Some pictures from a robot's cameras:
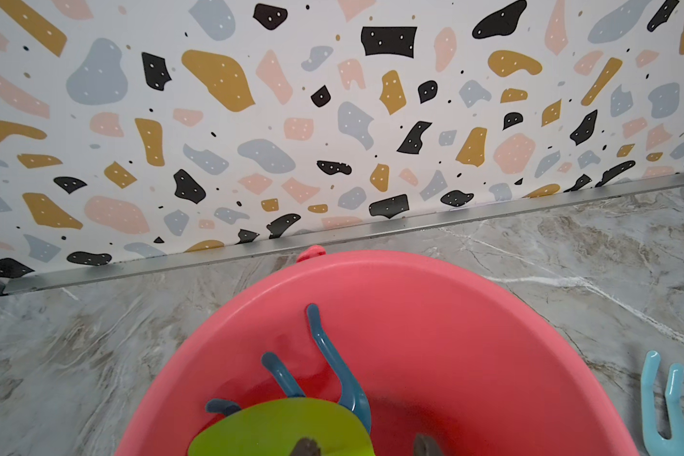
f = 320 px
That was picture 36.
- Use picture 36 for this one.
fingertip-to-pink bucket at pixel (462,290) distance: 0.102 m
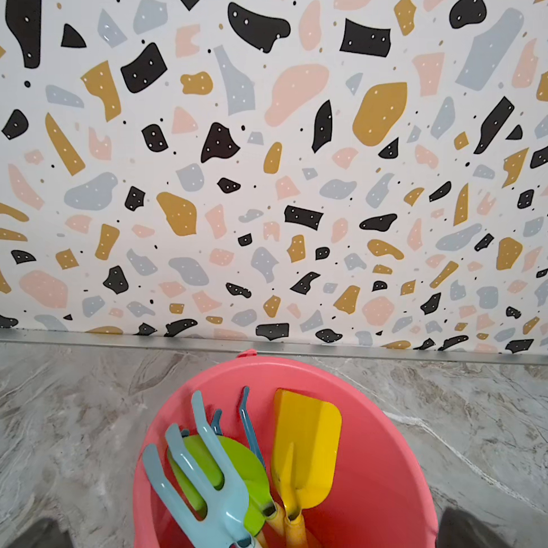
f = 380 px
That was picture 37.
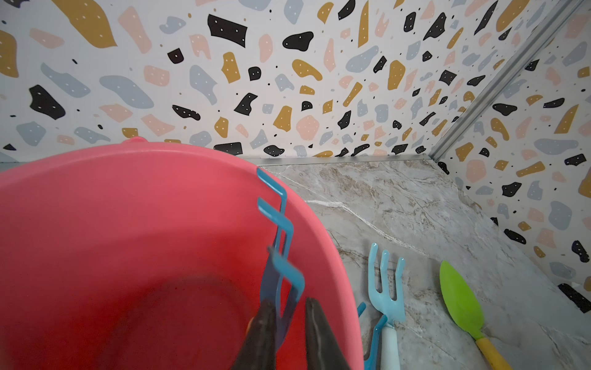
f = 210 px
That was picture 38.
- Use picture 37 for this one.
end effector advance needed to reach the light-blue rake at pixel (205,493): 0.125 m
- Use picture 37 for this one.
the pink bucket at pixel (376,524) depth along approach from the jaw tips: 0.146 m
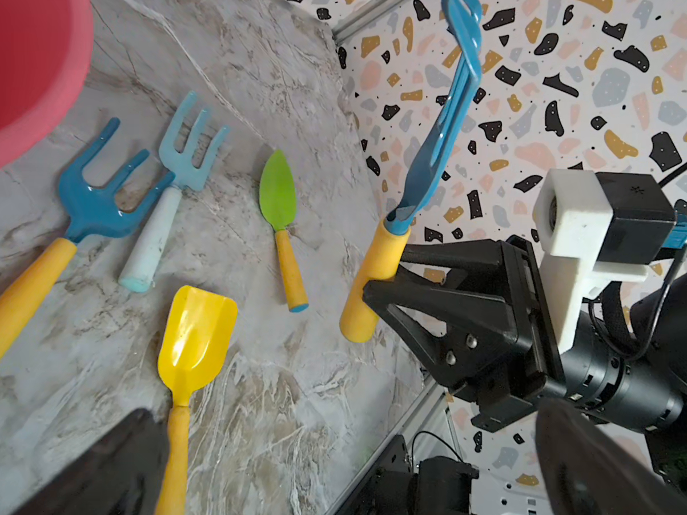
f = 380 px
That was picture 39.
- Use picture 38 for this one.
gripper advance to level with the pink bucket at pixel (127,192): 0.069 m
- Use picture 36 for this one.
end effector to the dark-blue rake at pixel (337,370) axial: 0.093 m
